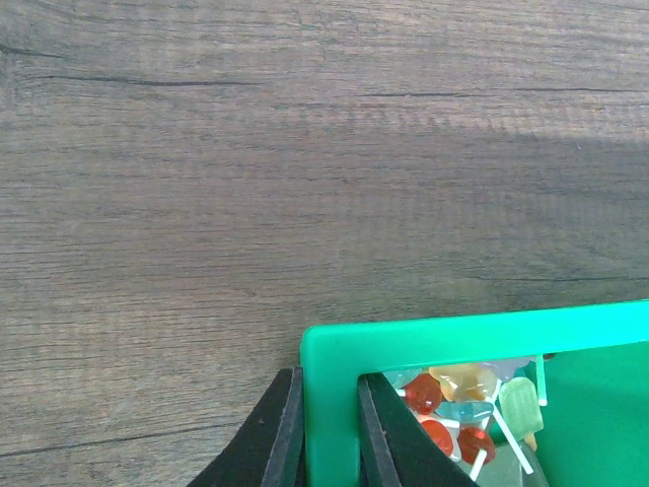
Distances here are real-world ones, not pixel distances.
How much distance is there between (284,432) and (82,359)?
0.110m

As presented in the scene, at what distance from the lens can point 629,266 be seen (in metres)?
0.197

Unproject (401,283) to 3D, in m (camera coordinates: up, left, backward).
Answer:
(-0.015, -0.031, -0.169)

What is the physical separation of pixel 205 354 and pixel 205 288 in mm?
24

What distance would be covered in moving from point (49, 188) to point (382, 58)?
5.82 inches

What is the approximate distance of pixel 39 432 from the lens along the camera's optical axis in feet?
0.435

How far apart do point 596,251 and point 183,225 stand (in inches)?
7.58

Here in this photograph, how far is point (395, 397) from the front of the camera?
0.074 meters

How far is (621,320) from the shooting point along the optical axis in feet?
0.333

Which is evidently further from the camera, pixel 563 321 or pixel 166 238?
pixel 166 238

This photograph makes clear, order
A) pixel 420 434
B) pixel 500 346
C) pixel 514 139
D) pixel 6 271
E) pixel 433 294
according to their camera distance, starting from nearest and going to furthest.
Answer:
1. pixel 420 434
2. pixel 500 346
3. pixel 6 271
4. pixel 433 294
5. pixel 514 139

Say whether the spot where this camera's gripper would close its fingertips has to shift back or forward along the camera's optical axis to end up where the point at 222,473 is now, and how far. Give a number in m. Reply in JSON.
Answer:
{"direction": "back", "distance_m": 0.043}

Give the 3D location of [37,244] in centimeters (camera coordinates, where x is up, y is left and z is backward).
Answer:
(0.1, 10.4, -14.0)

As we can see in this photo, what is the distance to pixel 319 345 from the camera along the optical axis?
3.33 inches

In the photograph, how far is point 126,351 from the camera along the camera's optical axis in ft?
0.466

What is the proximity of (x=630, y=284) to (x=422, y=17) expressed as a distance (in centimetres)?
16.6

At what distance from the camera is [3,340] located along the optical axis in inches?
5.28

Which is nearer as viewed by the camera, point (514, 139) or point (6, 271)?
point (6, 271)

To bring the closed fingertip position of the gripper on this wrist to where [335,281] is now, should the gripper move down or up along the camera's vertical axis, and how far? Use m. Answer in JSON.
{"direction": "up", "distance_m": 0.021}

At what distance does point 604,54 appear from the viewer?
21.3cm

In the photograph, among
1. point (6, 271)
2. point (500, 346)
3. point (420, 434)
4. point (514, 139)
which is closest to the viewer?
point (420, 434)

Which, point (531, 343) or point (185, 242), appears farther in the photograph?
point (185, 242)

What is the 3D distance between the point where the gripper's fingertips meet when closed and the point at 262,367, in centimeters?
6.3

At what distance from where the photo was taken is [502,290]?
179 millimetres

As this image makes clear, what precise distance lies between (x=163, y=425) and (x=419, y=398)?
0.095 m

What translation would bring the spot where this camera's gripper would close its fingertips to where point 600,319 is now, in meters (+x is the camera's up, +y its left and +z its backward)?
(0.016, -0.069, -0.005)

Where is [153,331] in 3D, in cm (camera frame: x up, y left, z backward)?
(-3.1, 6.4, -14.5)
